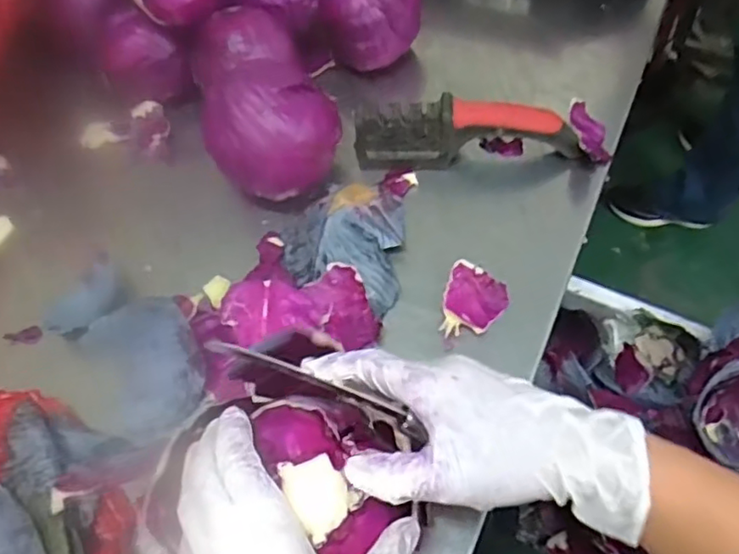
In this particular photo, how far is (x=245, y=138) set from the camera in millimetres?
522

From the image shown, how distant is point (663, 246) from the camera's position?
166.1 cm

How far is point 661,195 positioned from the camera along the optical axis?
154.8 cm

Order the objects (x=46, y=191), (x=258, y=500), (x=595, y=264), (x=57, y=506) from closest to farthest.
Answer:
(x=258, y=500) < (x=57, y=506) < (x=46, y=191) < (x=595, y=264)

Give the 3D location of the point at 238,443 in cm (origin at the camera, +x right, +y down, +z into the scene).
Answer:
(-6.7, 8.6, 32.8)

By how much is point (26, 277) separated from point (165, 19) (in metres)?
0.269

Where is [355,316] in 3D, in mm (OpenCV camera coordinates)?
(-11, 32, 510)

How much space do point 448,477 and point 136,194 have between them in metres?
0.448

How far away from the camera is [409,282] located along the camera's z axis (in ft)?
1.759

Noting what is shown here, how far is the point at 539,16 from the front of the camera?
768 mm

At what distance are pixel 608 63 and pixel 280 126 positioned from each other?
0.393m

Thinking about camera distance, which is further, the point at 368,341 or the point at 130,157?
the point at 130,157

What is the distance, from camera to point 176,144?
642 mm

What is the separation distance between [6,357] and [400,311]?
1.077 ft

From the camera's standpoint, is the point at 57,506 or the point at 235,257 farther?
the point at 235,257

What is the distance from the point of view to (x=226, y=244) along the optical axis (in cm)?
56.5

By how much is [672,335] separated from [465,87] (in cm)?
40.8

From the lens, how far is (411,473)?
0.301 meters

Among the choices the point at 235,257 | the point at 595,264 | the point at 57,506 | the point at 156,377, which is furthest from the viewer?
the point at 595,264

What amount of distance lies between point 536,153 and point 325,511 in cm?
41.1

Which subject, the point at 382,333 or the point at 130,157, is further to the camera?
the point at 130,157

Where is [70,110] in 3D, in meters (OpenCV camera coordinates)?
(-0.304, -0.169, 0.655)

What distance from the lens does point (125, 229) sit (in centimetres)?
59.2
